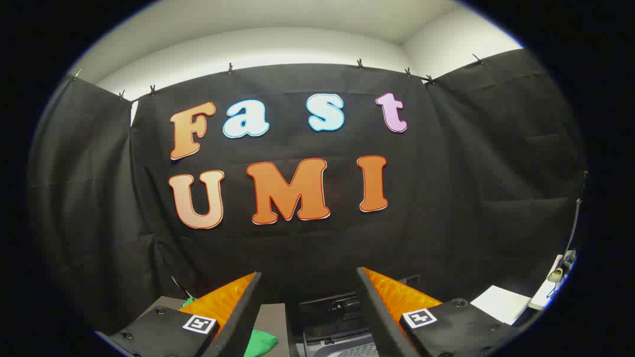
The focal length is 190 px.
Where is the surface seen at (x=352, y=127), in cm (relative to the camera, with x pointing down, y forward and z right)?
(-30.9, 98.4, 18.7)

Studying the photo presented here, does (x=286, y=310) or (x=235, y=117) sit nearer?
(x=286, y=310)

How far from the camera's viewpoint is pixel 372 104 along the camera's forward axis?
101.9 cm

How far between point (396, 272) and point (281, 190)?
844 mm

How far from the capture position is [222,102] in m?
0.907

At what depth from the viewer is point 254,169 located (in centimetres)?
90.0

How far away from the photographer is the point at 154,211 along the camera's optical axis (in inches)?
31.86

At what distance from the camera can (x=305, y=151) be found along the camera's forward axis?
0.941m

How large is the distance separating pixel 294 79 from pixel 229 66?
0.436 m

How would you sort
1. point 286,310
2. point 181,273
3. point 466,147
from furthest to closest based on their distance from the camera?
point 466,147 > point 181,273 > point 286,310

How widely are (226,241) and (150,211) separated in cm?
52.0

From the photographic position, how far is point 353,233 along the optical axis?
0.931m

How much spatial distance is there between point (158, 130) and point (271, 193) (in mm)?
841

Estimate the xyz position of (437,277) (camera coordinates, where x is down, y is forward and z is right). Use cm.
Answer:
(72.0, 93.9, 81.1)

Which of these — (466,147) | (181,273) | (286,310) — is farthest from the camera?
(466,147)

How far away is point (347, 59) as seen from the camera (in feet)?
3.464

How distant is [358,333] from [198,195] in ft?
3.221

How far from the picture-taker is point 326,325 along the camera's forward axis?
0.394 metres

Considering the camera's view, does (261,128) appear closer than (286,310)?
No

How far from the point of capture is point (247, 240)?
0.877 m

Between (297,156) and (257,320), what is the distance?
2.602ft

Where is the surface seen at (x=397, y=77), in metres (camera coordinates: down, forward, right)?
(-0.807, 1.076, 0.553)

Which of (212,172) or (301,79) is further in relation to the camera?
(301,79)
